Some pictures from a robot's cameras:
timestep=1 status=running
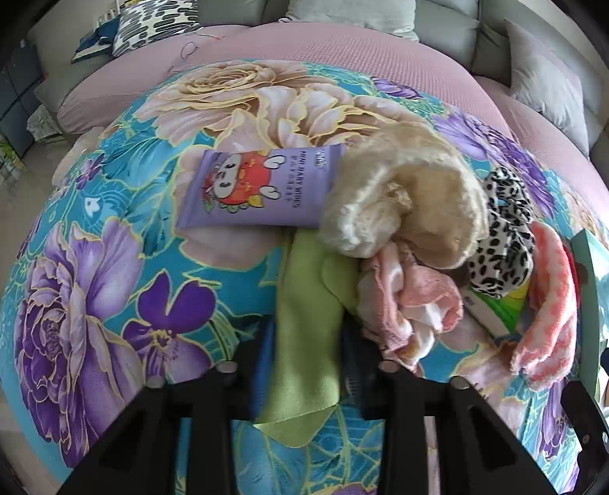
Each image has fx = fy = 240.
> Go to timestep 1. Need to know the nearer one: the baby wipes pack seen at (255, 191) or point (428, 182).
Point (428, 182).
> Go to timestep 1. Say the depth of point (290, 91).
Approximately 22.1 centimeters.
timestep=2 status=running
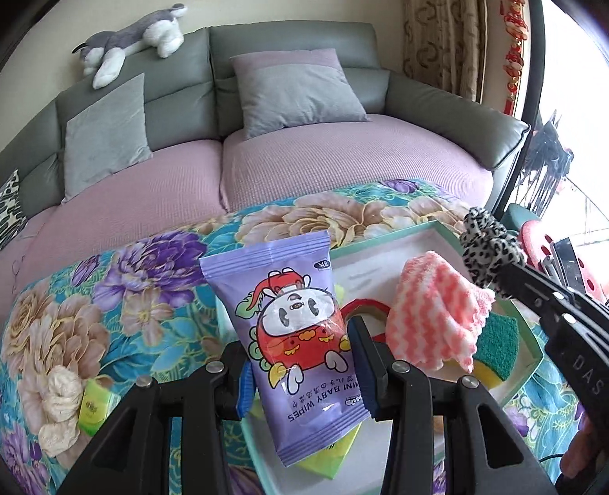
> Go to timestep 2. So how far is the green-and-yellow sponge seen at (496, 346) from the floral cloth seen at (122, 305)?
Approximately 44.1 centimeters.
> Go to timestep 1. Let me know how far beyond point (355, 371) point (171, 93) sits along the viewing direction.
Approximately 14.9 centimeters.
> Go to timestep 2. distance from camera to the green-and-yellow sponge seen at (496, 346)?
Approximately 16.2 centimeters.
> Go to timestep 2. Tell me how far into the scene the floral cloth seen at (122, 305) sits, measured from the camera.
Approximately 25.0 centimeters.
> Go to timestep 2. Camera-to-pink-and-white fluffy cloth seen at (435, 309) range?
Approximately 17.1 centimeters.
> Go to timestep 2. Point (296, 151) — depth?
Approximately 53.8 centimeters.
